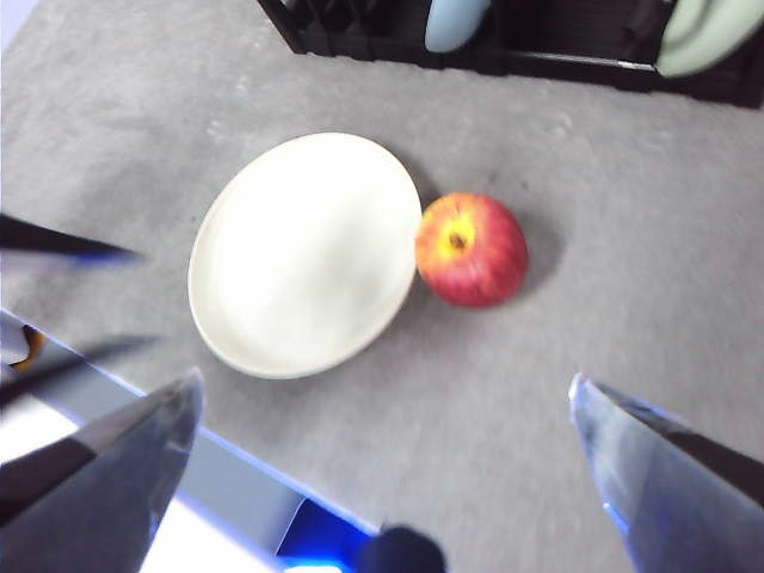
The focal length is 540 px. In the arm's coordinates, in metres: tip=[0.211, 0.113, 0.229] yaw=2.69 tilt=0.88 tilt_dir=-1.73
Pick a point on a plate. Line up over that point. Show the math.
Plate: at (305, 251)
Going straight down, the gripper lands at: (507, 485)
Gap right in the picture ≈ -0.148 m
Gap up in the picture ≈ 0.184 m
Picture right, in the arm's axes = (cos(yaw), sin(yaw)) = (cos(2.69), sin(2.69)) = (-0.900, 0.436)
Picture up, in the arm's axes = (-sin(yaw), cos(yaw)) = (-0.436, -0.900)
Move = gap right · picture right + gap up · picture up = -0.148 · (-0.900, 0.436) + 0.184 · (-0.436, -0.900) = (0.053, -0.230) m
Target = tip + move = (0.211, 0.113) + (0.053, -0.230) = (0.264, -0.117) m
Length of the move = √(0.053² + (-0.230)²) = 0.236 m
Already lined up (within 0.02 m)? 0.236 ≥ 0.02, so no
